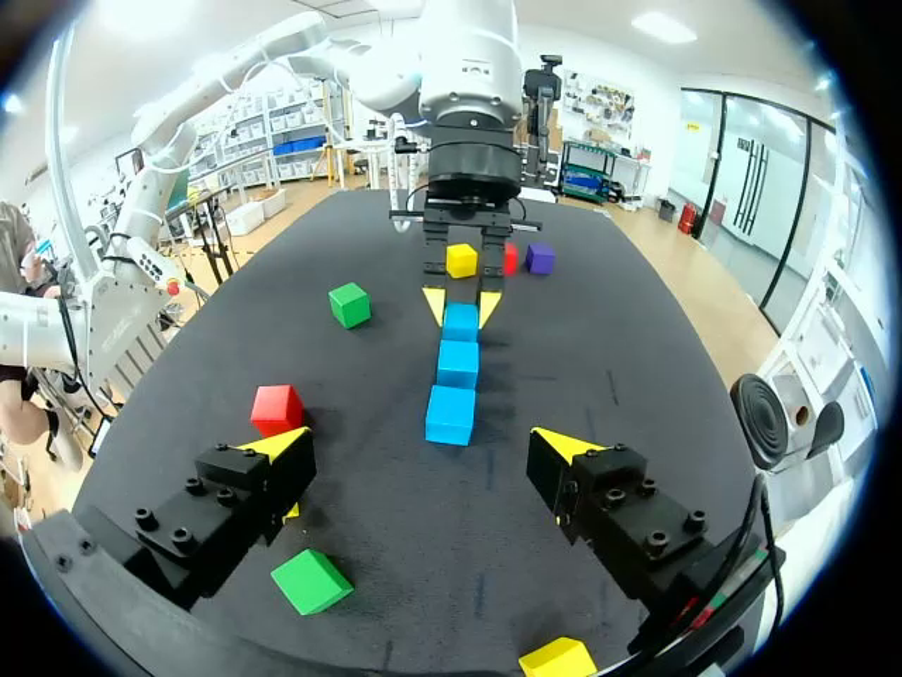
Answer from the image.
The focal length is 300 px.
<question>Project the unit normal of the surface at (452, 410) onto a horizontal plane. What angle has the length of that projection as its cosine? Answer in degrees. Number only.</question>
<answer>85</answer>
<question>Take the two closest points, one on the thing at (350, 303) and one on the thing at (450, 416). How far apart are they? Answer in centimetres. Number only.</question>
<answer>12</answer>
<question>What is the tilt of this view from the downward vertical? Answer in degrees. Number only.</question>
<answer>47</answer>
